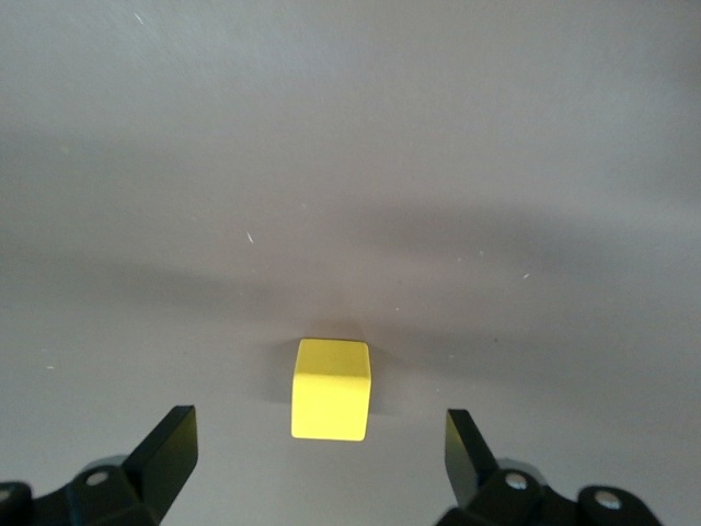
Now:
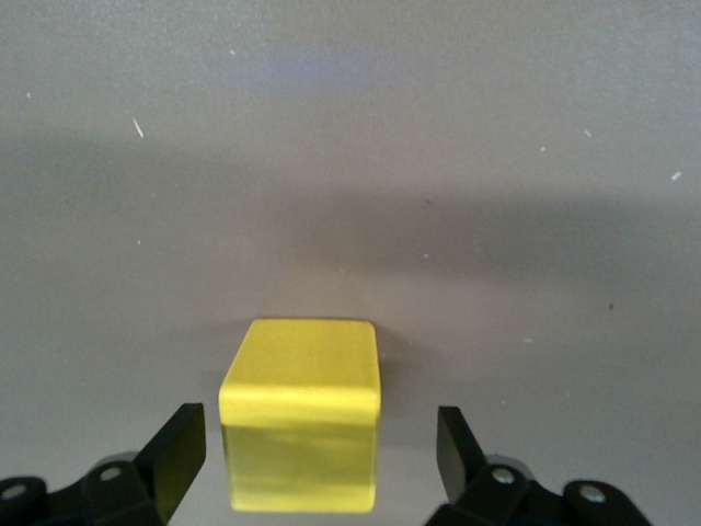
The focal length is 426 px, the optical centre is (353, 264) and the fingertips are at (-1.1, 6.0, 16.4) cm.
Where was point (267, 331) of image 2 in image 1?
[310, 346]
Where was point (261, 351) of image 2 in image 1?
[309, 357]
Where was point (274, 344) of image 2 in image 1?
[315, 353]
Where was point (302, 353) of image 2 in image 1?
[331, 359]
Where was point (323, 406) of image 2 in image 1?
[343, 385]
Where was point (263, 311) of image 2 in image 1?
[305, 333]
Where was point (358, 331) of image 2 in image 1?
[359, 347]
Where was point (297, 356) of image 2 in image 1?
[328, 360]
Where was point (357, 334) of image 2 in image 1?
[358, 349]
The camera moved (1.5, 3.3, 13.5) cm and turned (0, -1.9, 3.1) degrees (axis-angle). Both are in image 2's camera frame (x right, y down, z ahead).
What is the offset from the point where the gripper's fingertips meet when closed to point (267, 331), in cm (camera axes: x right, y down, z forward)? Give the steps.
In image 1: (310, 346)
Lens distortion: small
With the camera's turn undone = (310, 346) rotated by (0, 1.9, -3.1) degrees = (329, 348)
Parallax in x = 329 - 267 = 62 px
Pixels from centre = 329 - 353 = -24 px
Depth = (focal length * move right - pixels from centre * move ahead) / parallax = (426 * 1.5 - (-24) * 13.5) / 62 = (639 - (-324)) / 62 = 963 / 62 = 15.5 cm
Right of the camera = (x - centre x) * depth / focal length = (267 - 353) * 15.5 / 426 = -3.1 cm
Down from the camera = (y - centre y) * depth / focal length = (331 - 264) * 15.5 / 426 = 2.4 cm
Offset = (right, down, depth) - fingertips = (-3.1, 2.4, 15.5) - (-1.1, 6.0, 16.4) = (-2.0, -3.6, -0.9) cm
Between the fingers? no
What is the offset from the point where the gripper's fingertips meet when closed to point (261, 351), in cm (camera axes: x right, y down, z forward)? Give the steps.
In image 1: (309, 357)
Lens distortion: small
With the camera's turn undone = (309, 357) rotated by (0, 1.9, -3.1) degrees = (328, 359)
Parallax in x = 328 - 261 = 67 px
Pixels from centre = 328 - 353 = -25 px
Depth = (focal length * move right - pixels from centre * move ahead) / parallax = (426 * 1.5 - (-25) * 13.5) / 67 = (639 - (-337.5)) / 67 = 976.5 / 67 = 14.6 cm
Right of the camera = (x - centre x) * depth / focal length = (261 - 353) * 14.6 / 426 = -3.2 cm
Down from the camera = (y - centre y) * depth / focal length = (351 - 264) * 14.6 / 426 = 3.0 cm
Offset = (right, down, depth) - fingertips = (-3.2, 3.0, 14.6) - (-1.1, 6.0, 16.4) = (-2.1, -3.0, -1.8) cm
Between the fingers? no
